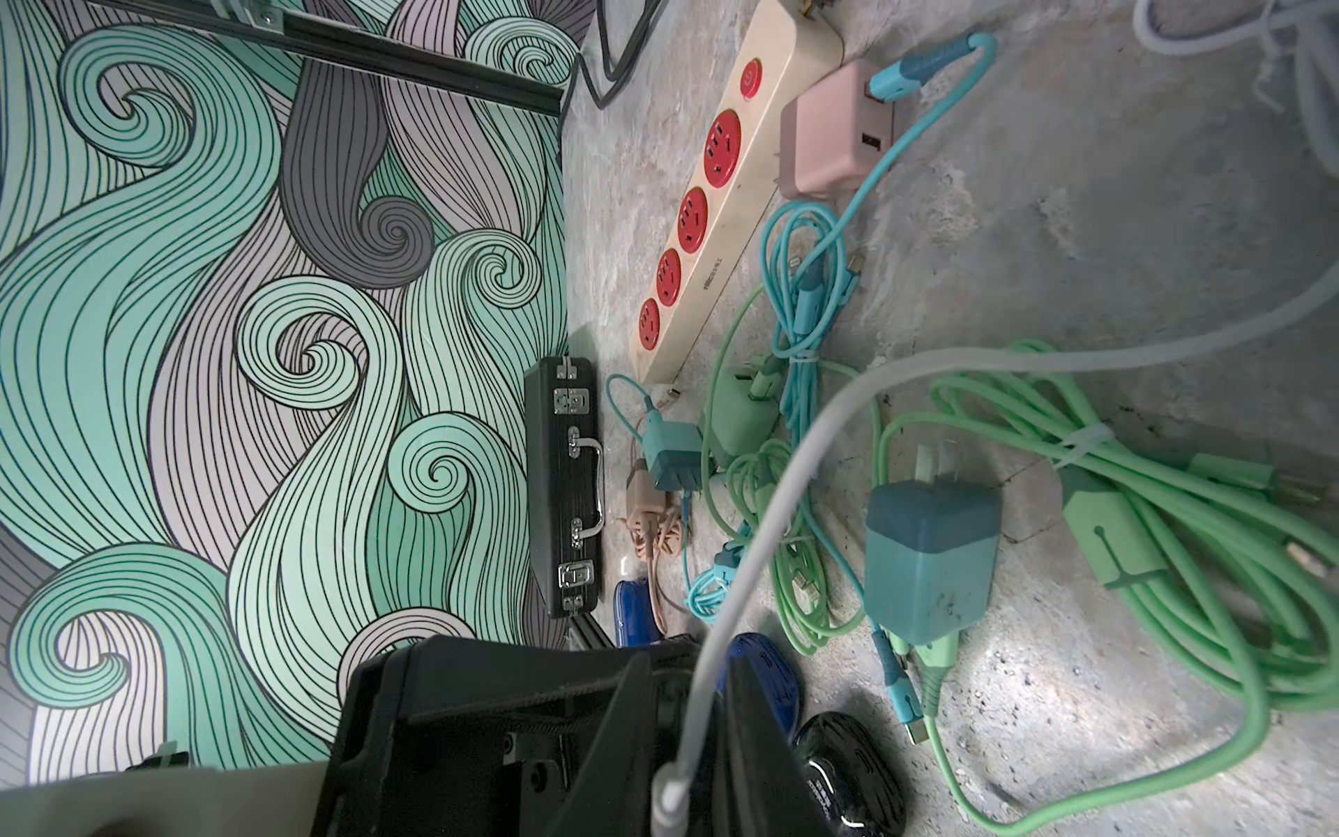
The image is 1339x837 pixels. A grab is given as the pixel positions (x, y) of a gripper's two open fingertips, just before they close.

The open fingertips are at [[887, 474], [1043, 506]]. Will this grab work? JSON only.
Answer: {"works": true}

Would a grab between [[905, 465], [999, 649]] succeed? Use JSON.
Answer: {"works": true}

